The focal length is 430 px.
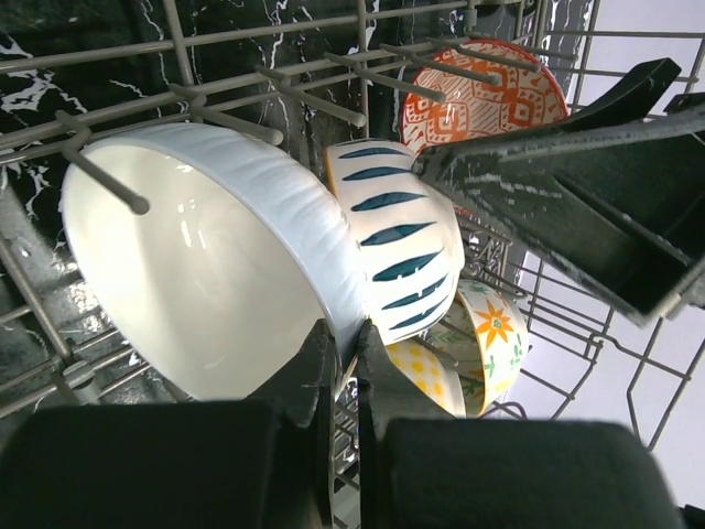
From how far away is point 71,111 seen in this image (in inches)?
7.38

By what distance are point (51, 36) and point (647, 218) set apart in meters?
0.235

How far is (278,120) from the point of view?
0.265 meters

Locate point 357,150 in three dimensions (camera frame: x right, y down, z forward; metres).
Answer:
(0.002, -0.055, 0.201)

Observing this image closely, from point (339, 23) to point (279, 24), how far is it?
0.047 m

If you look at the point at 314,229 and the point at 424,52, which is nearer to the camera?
the point at 314,229

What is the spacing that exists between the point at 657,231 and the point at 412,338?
0.188 m

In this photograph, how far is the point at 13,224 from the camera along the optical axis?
0.188m

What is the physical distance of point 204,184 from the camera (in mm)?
160

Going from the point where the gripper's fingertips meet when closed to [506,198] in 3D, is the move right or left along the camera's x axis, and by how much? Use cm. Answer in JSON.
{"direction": "right", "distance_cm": 5.1}

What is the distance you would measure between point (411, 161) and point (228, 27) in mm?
122

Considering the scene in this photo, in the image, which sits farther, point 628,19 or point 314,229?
point 628,19

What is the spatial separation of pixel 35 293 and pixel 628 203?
0.253 meters

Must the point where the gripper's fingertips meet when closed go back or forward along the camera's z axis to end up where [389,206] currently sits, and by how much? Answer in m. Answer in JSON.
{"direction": "forward", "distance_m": 0.033}

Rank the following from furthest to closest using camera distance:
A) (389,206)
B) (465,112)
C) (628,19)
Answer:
(628,19) → (465,112) → (389,206)

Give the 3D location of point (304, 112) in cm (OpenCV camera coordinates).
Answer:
(-3.2, -10.1, 27.7)

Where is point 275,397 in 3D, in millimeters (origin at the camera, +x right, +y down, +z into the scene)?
(-14, 24, 79)

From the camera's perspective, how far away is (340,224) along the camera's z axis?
5.26 inches

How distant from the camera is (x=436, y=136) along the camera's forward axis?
329 millimetres

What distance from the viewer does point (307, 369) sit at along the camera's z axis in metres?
0.095

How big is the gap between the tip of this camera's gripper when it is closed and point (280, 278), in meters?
0.042

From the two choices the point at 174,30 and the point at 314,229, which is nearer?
the point at 314,229

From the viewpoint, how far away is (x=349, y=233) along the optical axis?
0.455 ft

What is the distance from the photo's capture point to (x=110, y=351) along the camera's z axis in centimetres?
24.4

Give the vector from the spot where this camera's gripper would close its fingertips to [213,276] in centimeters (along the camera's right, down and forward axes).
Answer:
(-5.9, -1.6, 3.5)

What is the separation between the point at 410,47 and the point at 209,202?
0.226 meters

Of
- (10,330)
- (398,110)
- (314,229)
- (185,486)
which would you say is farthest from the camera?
(398,110)
